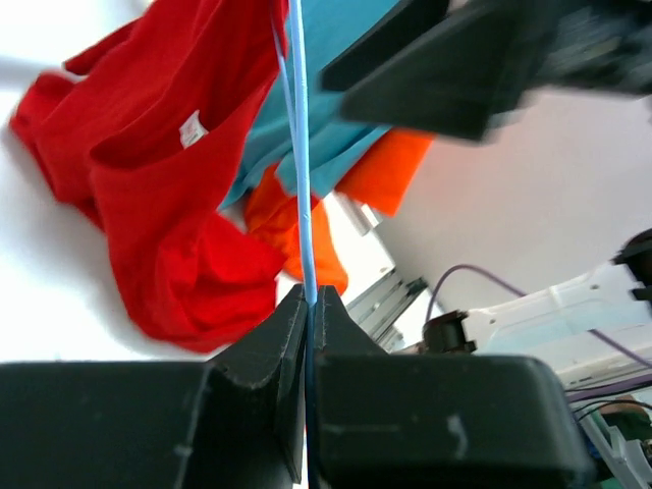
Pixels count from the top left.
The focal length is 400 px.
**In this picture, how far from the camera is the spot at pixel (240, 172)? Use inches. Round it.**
21 in

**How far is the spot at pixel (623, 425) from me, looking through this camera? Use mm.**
1168 mm

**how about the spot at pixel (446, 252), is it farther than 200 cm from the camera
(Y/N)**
N

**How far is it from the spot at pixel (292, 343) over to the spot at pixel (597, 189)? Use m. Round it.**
0.74 m

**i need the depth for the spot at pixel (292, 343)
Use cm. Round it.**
9 cm

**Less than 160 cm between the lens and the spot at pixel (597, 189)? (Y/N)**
Y

